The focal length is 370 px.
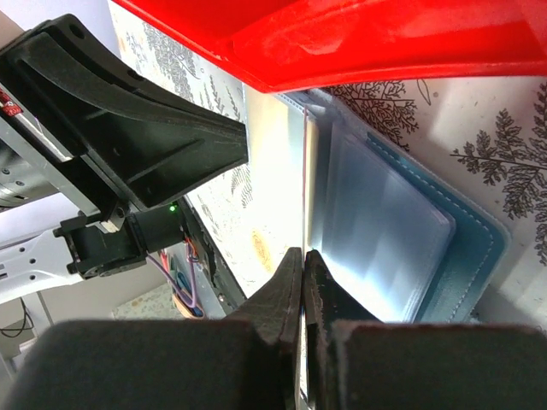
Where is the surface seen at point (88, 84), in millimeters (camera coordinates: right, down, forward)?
(-88, -58, 184)

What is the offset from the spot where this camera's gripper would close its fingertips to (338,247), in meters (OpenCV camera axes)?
(0.018, 0.000, 0.022)

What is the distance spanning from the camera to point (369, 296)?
160mm

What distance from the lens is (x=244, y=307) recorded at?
0.086 m

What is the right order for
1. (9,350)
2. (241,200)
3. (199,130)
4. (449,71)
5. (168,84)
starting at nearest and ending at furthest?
(449,71) < (199,130) < (241,200) < (168,84) < (9,350)

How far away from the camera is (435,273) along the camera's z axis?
124 millimetres

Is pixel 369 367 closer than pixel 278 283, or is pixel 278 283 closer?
pixel 369 367

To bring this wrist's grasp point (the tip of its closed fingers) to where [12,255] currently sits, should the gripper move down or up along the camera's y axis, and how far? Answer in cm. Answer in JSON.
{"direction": "down", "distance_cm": 3.7}

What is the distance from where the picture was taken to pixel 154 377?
0.103ft

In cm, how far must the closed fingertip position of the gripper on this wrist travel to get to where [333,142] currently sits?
4.7

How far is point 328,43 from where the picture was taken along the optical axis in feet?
0.300

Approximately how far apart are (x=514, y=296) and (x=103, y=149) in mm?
197

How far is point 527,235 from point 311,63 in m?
0.078

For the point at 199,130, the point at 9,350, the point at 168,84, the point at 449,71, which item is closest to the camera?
the point at 449,71

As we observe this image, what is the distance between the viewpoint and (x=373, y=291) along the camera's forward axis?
157mm

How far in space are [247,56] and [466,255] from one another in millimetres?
95

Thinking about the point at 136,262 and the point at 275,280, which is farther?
the point at 136,262

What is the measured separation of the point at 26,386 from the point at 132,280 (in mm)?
2582

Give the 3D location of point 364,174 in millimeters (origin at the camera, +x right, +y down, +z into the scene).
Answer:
(35, -12, 141)

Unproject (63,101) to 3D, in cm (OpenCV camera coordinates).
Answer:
(-10.0, -5.0, 18.6)

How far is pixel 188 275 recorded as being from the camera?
0.701 meters

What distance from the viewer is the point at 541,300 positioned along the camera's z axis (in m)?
0.099

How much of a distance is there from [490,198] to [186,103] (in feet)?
0.545

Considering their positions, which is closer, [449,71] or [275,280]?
[449,71]

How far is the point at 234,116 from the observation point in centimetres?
26.2

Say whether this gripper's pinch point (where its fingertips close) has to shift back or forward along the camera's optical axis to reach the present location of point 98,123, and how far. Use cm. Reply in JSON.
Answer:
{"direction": "forward", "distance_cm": 5.1}

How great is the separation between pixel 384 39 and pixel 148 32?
389mm
